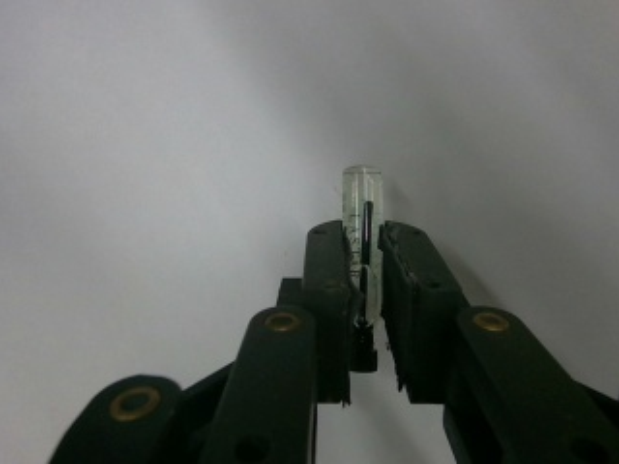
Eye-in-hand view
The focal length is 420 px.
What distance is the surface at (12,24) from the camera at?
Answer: about 141 millimetres
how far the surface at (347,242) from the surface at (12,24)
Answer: about 136 millimetres
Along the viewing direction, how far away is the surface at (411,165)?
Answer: about 125 millimetres
